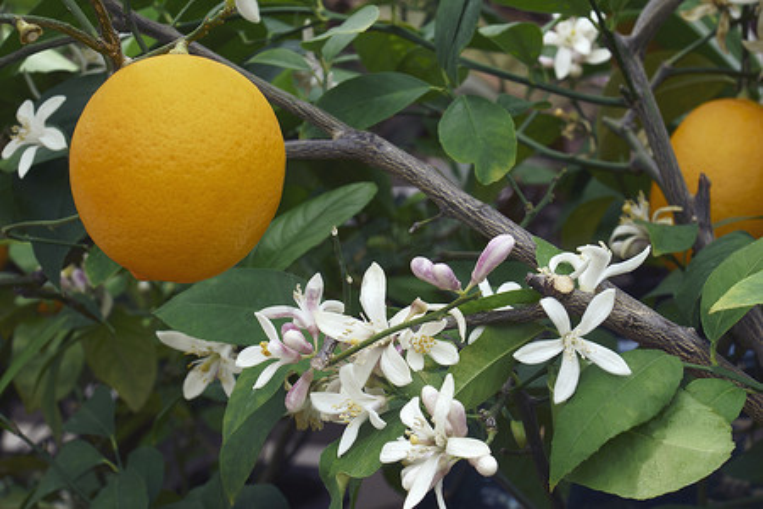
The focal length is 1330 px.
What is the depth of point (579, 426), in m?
0.392
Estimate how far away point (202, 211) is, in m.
0.404
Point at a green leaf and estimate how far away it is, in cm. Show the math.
Pixel: (660, 452)
Opposite edges: (572, 481), (729, 425)
Size in pixels = sqrt((729 - 572)**2 + (481 - 425)**2) = 167 px
Physical size ~ 4.9 cm
Depth = focal length * physical size / size in pixels = 1330 * 4.9 / 167 = 39.0 cm
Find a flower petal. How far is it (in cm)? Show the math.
Pixel: (375, 296)
Opposite edges: (372, 263), (377, 326)
Size in pixels = sqrt((377 - 372)**2 + (326 - 263)**2) = 63 px
Physical size ~ 2.0 cm
Depth = focal length * physical size / size in pixels = 1330 * 2.0 / 63 = 42.2 cm
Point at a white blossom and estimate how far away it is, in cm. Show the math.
Pixel: (573, 345)
Opposite edges: (555, 402), (614, 290)
Size in pixels = sqrt((614 - 555)**2 + (402 - 290)**2) = 127 px
Physical size ~ 3.9 cm
Depth = focal length * physical size / size in pixels = 1330 * 3.9 / 127 = 40.8 cm
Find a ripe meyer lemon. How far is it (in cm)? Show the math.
Pixel: (177, 167)
Opposite edges: (168, 280), (185, 55)
Size in pixels = sqrt((185 - 168)**2 + (280 - 55)**2) = 226 px
Physical size ~ 6.9 cm
Depth = focal length * physical size / size in pixels = 1330 * 6.9 / 226 = 40.6 cm
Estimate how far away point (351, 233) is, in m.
0.774
